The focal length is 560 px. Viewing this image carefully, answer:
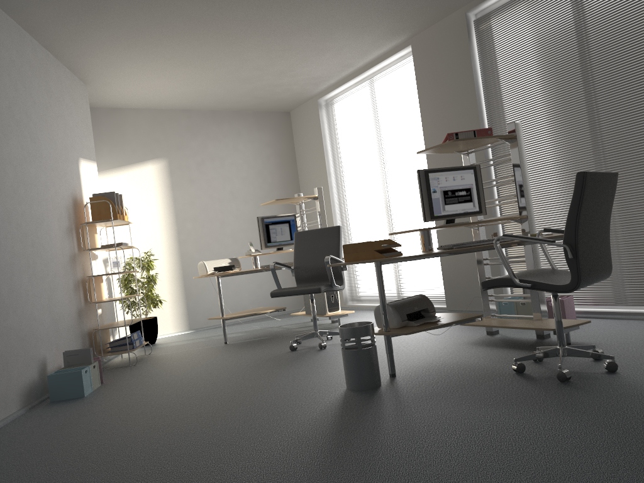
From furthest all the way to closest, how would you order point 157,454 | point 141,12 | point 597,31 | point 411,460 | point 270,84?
1. point 270,84
2. point 141,12
3. point 597,31
4. point 157,454
5. point 411,460

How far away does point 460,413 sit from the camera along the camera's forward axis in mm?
2564

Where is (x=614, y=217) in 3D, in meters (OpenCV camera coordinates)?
(2.30, -0.19, 4.39)

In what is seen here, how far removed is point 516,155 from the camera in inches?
158

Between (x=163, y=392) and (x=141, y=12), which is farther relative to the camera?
(x=141, y=12)

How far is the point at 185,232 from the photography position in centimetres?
745

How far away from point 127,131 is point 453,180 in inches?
188

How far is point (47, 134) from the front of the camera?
4890 millimetres

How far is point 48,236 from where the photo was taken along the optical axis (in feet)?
15.2

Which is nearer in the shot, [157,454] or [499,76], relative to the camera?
[157,454]

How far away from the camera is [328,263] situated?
4.75 m

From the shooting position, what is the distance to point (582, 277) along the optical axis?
2.79 m

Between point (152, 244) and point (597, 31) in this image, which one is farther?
point (152, 244)

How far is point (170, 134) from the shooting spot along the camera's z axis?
7.47m

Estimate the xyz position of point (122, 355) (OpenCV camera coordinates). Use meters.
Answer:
(-2.13, 1.22, 5.96)

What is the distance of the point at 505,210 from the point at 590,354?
2479mm

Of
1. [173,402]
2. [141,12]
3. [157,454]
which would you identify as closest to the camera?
[157,454]

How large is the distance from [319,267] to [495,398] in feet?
8.67

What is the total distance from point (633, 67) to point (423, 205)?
193cm

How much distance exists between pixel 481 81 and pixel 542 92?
0.71 metres

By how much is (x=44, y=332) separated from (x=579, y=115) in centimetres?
459

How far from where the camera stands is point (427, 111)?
19.5 feet

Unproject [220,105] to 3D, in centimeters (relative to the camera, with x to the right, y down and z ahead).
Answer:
(-139, -186, 765)
